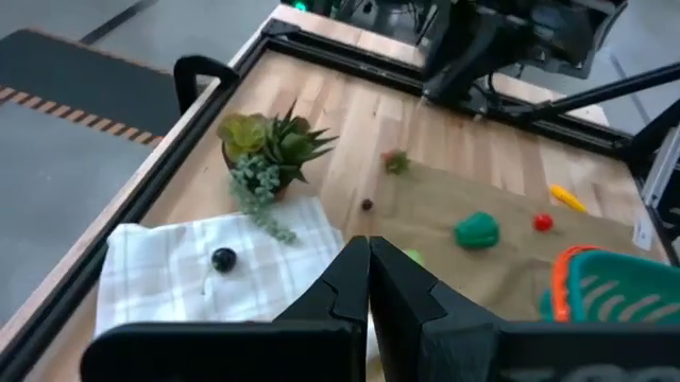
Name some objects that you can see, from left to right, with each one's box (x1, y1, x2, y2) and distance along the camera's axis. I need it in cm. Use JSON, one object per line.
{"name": "white checkered cloth", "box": [96, 197, 343, 335], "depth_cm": 34.1}
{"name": "small dark ball", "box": [211, 248, 237, 274], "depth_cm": 34.6}
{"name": "potted succulent plant", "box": [218, 103, 337, 242], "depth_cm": 39.2}
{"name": "brown paper sheet", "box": [371, 162, 642, 320], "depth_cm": 48.6}
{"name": "red tomato", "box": [533, 213, 554, 231], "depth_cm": 49.7}
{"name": "teal plastic basket", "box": [539, 250, 680, 324], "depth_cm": 40.9}
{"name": "yellow toy vegetable", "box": [550, 185, 588, 212], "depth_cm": 56.0}
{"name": "orange plastic ring", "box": [551, 245, 600, 323], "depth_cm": 36.6}

